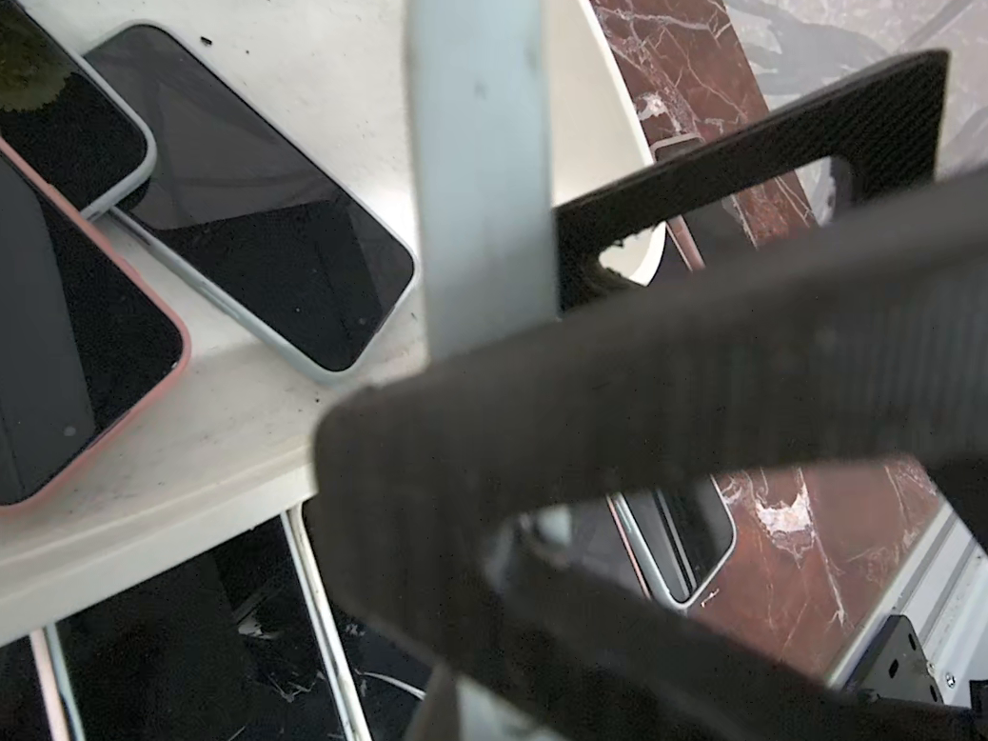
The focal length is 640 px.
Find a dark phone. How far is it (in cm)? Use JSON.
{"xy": [240, 204], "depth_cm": 25.6}
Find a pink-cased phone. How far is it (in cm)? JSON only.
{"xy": [74, 466], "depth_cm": 19.6}
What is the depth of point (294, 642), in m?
0.22
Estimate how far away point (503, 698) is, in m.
0.05
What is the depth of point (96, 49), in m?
0.24
